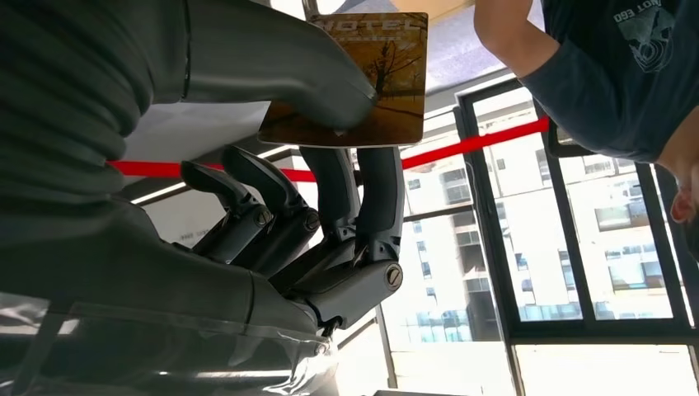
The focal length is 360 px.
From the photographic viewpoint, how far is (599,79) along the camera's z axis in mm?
537

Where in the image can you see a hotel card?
[401, 81]

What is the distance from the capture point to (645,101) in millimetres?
541

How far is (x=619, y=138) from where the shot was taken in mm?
569

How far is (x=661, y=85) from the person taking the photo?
0.528 metres

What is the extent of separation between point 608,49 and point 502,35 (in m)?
0.200

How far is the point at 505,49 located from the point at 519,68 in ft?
0.137

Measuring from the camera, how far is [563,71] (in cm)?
52.6

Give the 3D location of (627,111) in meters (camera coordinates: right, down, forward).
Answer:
(0.437, -0.143, 0.550)

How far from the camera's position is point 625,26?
21.40 inches

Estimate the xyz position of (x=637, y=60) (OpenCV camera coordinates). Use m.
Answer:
(0.441, -0.217, 0.536)

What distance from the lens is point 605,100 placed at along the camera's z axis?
21.35 inches

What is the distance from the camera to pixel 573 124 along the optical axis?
572mm
